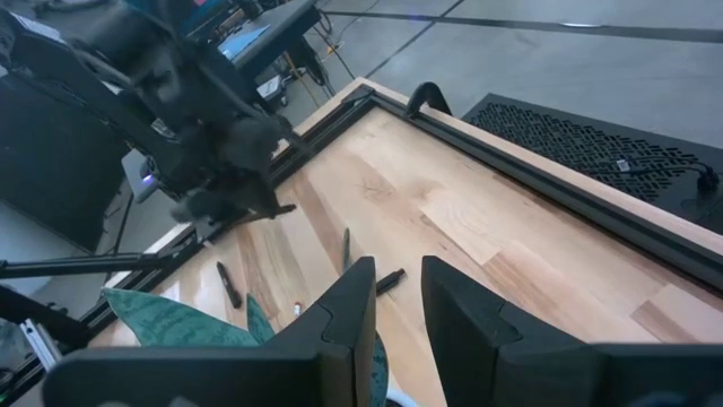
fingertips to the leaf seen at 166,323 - 0.145 meters
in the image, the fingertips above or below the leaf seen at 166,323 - above
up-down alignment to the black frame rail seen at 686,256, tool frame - 0.074 meters down
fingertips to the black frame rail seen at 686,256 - 0.280 meters
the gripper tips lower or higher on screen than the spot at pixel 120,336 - higher
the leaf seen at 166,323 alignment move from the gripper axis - 0.113 meters left, then 0.068 meters down
